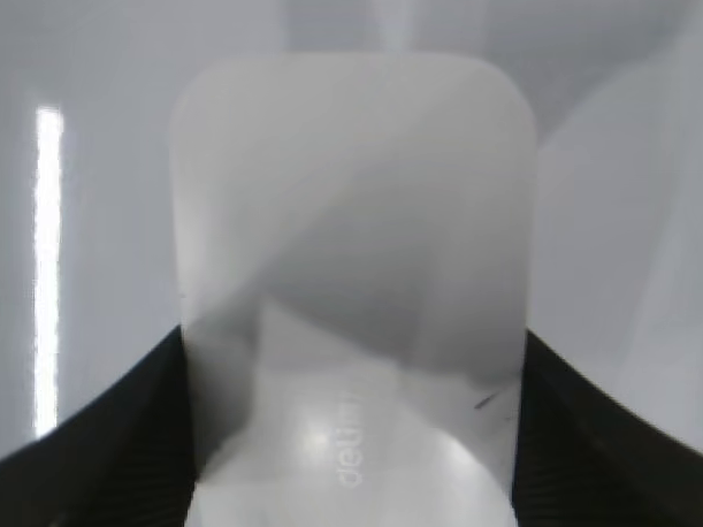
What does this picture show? It shows a close-up of a whitish object with rounded corners, between dark shapes at the lower edges and against a grey surface.
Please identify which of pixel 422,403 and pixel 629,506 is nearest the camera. Pixel 629,506
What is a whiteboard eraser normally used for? Wiping marker off a whiteboard.
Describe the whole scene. A pale, rounded rectangular object with faint lettering on it fills the middle of the view, in front of a smooth grey surface. Shadows fall across both the object and the surface, and a bright white streak shows on the left. Dark shapes, likely parts of the gripper, reach in from the two lower corners.
